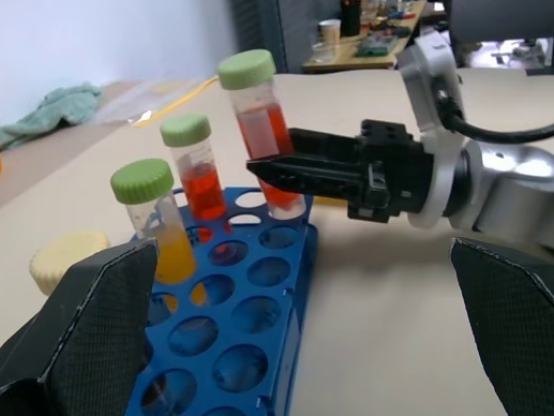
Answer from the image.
**Which of these is closer to the viewer: the green cap at (186, 130) or the surface at (60, 302)?**
surface at (60, 302)

**how far away is the surface at (229, 381) from the camera in this shot
Report lengths in cm. Number only.**
20.4

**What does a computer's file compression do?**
Makes files take up less space

**Compare the surface at (162, 411) with the surface at (504, 263): which one is closer to the camera?**
surface at (504, 263)

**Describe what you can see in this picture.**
Another robot arm with a black gripper holds a green-capped tube of red liquid at a blue rack, which also has a tube of red liquid and one of orange liquid, on a pale table.

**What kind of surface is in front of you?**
A pale, light-coloured tabletop

**How far is it from the surface at (229, 381) over to the green cap at (186, 130) (cm)? Number only.**
16.4

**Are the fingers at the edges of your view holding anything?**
No, they're open and empty

